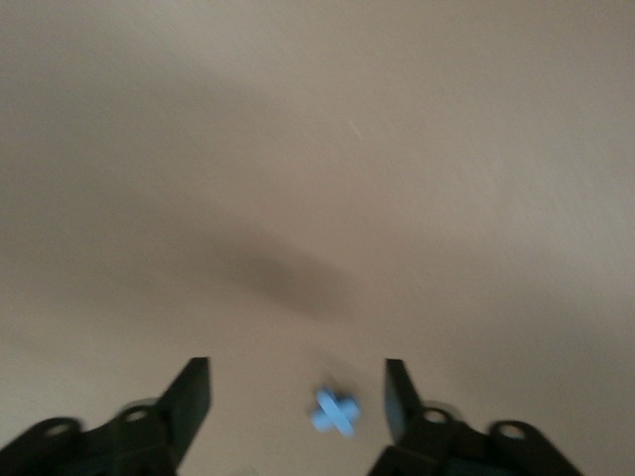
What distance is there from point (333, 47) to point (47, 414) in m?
0.291

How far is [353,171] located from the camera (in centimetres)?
20.3

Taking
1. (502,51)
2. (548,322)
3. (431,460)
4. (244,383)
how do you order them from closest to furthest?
(431,460)
(502,51)
(548,322)
(244,383)

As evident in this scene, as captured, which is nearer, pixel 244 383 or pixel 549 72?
pixel 549 72

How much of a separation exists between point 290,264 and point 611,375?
19.5 centimetres

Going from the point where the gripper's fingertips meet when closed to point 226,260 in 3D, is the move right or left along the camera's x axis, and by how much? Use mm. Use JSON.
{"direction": "left", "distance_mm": 43}

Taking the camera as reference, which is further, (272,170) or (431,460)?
(272,170)

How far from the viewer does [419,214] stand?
0.206m

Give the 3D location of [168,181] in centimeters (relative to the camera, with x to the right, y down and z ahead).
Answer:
(-8.4, -3.3, 21.2)

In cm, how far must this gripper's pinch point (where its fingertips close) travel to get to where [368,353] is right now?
7.4

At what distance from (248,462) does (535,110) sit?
268mm

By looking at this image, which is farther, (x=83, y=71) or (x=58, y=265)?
(x=58, y=265)

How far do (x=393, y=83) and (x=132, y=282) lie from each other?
0.184m

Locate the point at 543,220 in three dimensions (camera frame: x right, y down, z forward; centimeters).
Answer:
(11.8, -1.1, 20.2)

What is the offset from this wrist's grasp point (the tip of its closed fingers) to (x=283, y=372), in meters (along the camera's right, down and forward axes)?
(-0.012, 0.017, 0.070)

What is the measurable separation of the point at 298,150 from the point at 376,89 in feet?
0.164

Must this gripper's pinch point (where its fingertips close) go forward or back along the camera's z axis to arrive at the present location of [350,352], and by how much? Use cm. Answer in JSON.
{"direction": "forward", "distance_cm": 6.3}

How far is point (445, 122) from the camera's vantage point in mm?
194

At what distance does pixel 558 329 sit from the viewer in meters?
0.215

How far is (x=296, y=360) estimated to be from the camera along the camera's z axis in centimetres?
23.2

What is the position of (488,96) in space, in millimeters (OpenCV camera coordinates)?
(84, -73, 190)

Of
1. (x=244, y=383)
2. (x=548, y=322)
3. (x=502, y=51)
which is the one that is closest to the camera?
(x=502, y=51)

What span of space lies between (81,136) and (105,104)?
2.3 centimetres

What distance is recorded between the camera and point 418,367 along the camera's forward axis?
22.7 cm

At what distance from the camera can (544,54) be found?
0.184 m

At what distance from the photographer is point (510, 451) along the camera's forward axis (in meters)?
0.094

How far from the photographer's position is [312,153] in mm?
203
